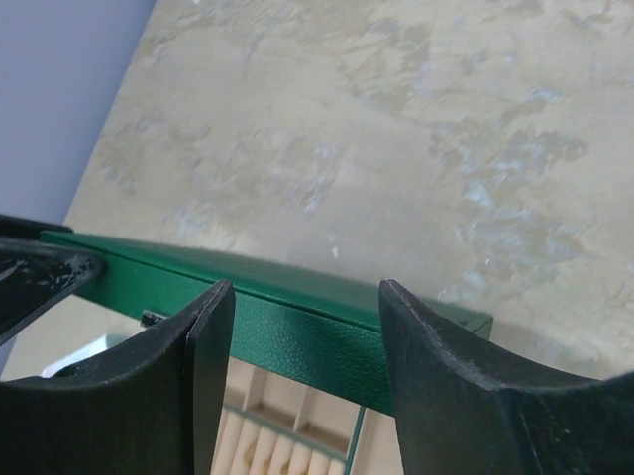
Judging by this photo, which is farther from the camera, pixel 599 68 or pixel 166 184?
pixel 166 184

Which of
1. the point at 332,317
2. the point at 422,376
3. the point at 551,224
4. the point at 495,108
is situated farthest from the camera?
the point at 495,108

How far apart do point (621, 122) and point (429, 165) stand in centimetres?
15.0

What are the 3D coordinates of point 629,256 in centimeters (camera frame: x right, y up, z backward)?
(22.8, -1.4, -31.4)

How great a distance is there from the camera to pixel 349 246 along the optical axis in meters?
0.410

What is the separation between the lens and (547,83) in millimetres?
369

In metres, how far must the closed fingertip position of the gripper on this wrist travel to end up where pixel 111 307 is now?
0.112

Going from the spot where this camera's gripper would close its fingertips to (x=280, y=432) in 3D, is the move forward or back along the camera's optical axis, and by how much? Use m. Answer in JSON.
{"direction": "forward", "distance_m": 0.186}

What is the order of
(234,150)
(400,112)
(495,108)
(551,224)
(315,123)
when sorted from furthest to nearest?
(234,150)
(315,123)
(400,112)
(495,108)
(551,224)

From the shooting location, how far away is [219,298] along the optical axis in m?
0.123

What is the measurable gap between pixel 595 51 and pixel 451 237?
7.60 inches

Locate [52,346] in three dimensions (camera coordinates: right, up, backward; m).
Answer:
(-0.349, -0.144, -0.555)

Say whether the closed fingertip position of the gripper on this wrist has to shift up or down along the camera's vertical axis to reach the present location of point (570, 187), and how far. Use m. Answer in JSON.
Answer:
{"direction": "up", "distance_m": 0.057}

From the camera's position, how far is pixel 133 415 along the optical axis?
0.064 meters

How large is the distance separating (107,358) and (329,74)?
44.1cm

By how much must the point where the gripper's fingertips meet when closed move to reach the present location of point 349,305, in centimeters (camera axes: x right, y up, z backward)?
(1.5, -0.7, -0.6)

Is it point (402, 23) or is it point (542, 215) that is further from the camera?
point (402, 23)

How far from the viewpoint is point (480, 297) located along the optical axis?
350mm

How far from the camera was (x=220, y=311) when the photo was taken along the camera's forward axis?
0.402 feet

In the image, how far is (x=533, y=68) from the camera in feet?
1.238

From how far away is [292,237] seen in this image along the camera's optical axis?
17.28 inches

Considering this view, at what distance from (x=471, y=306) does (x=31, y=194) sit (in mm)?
584

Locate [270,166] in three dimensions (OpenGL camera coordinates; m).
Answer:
(-0.051, 0.077, -0.472)

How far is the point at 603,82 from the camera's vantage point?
35.1 cm

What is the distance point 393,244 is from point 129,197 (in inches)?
14.26
